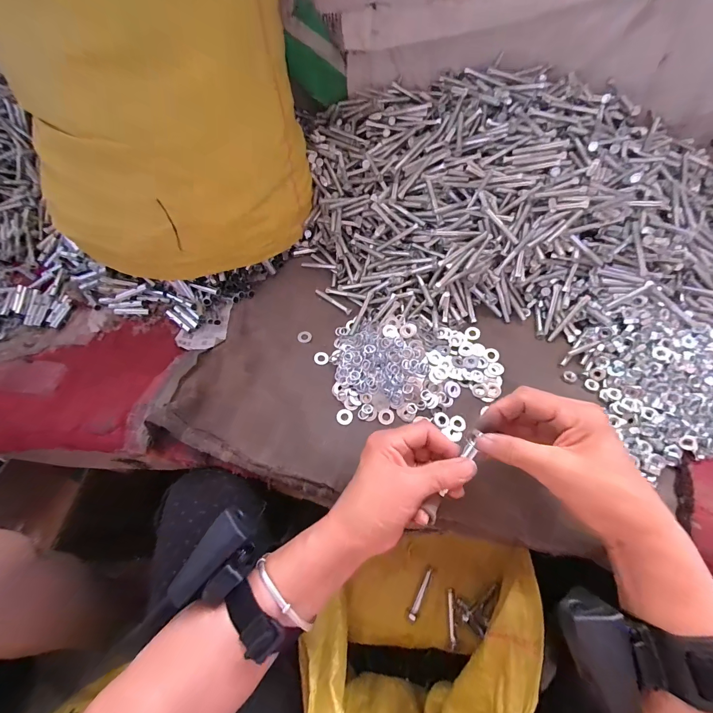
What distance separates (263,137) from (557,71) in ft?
1.243

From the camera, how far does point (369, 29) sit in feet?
1.350

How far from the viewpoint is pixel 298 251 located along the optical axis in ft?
1.508

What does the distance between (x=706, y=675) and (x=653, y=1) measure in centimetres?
60.7

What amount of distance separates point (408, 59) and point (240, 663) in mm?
665

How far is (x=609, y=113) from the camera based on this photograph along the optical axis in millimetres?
405

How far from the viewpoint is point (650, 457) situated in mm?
306

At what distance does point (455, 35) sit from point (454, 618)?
0.696 meters

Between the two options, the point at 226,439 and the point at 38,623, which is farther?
the point at 38,623

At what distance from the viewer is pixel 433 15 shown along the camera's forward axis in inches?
15.55

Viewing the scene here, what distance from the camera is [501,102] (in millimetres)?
402

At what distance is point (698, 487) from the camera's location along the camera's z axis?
301 millimetres

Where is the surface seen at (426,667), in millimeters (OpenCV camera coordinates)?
(108, 477, 507)

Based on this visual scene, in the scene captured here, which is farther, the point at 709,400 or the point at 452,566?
the point at 452,566

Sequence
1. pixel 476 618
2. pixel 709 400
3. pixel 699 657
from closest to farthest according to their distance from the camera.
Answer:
1. pixel 699 657
2. pixel 709 400
3. pixel 476 618

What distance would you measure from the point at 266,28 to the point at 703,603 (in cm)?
58.7

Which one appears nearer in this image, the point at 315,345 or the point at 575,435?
the point at 575,435

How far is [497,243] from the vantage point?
1.232 feet

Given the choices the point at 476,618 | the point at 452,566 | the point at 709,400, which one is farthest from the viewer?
the point at 452,566

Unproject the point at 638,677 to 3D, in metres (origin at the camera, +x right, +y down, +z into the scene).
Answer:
(0.177, 0.201, 0.207)

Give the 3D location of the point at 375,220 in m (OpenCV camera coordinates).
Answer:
(0.025, -0.178, 0.434)

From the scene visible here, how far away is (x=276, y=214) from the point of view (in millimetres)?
404

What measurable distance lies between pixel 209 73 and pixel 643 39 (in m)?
0.497
